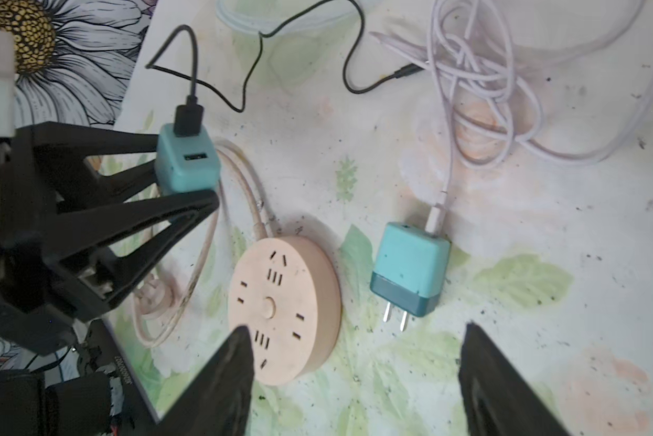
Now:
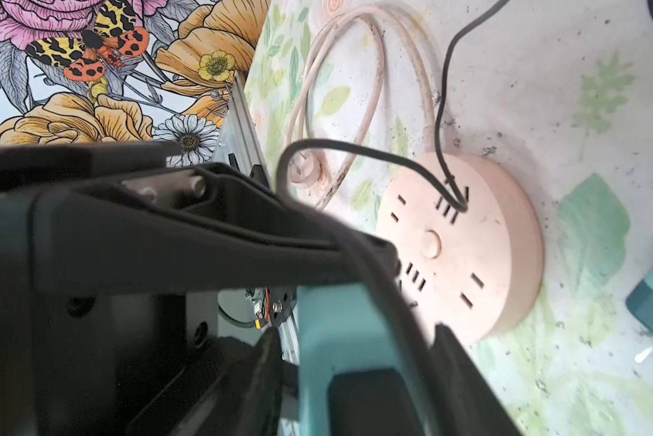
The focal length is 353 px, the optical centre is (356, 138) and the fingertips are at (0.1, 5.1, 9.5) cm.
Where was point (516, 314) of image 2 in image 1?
[329, 332]
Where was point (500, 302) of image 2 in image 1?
[314, 323]
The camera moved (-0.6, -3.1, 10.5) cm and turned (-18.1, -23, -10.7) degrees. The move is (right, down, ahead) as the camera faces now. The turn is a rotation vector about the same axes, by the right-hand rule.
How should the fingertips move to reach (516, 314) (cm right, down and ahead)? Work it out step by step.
In image 1: (329, 332)
Lens distortion: small
With the camera's turn undone = (329, 332) rotated by (18.1, 23, 10.7) degrees = (446, 213)
Shift in y = 213 − 314 = -101 px
Pixels from centre = 213 − 138 = 75 px
Depth = (focal length × move down − pixels from centre × move ahead) / shift = (353 × (-3.1) − 75 × 10.5) / (-101) = (-1094.3 − 787.5) / (-101) = -1881.8 / (-101) = 18.6 cm
Right of the camera ≈ 8.4 cm
Down from the camera ≈ 8.6 cm
From the fingertips = (right, down, depth) − fingertips = (8.4, 8.6, 18.6) − (0.1, 5.1, 9.5) = (8.3, 3.5, 9.1) cm
If I closed now, would that point be between the fingertips? no
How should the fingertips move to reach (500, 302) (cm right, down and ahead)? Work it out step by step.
In image 1: (314, 323)
Lens distortion: small
With the camera's turn undone = (314, 323) rotated by (18.1, 23, 10.7) degrees = (434, 202)
Shift in y = 202 − 302 = -100 px
Pixels from centre = 202 − 138 = 64 px
Depth = (focal length × move down − pixels from centre × move ahead) / shift = (353 × (-3.1) − 64 × 10.5) / (-100) = (-1094.3 − 672) / (-100) = -1766.3 / (-100) = 17.7 cm
Right of the camera ≈ 7.2 cm
Down from the camera ≈ 7.6 cm
From the fingertips = (right, down, depth) − fingertips = (7.2, 7.6, 17.7) − (0.1, 5.1, 9.5) = (7.1, 2.5, 8.2) cm
If I closed now, would that point be between the fingertips? no
